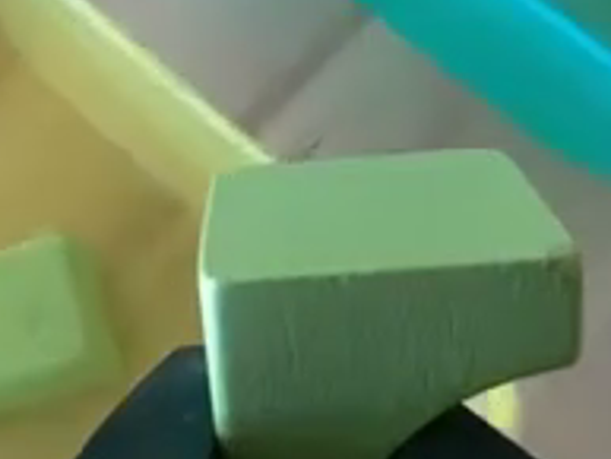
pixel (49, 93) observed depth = 25.2 centimetres
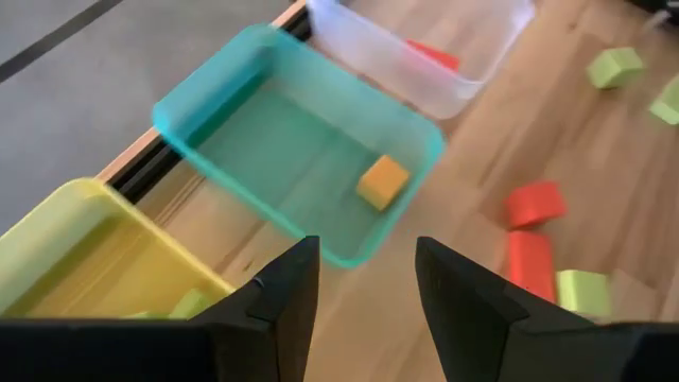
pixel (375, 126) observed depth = 30.2 centimetres
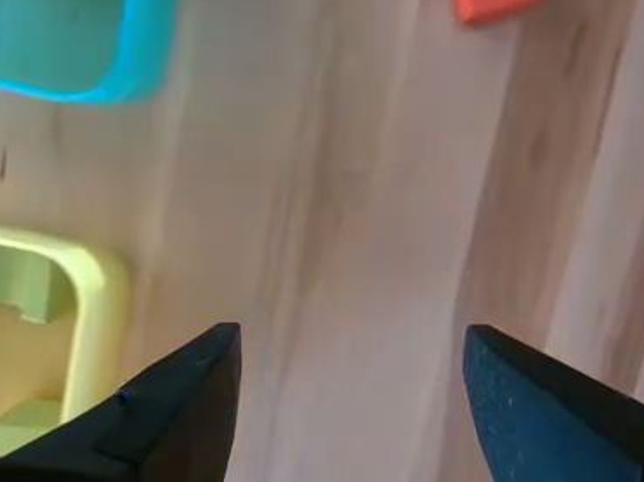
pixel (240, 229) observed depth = 24.4 centimetres
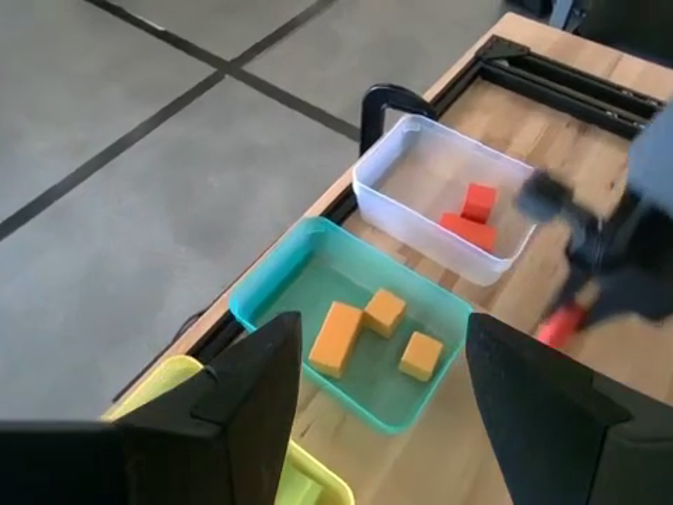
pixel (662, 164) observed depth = 26.2 centimetres
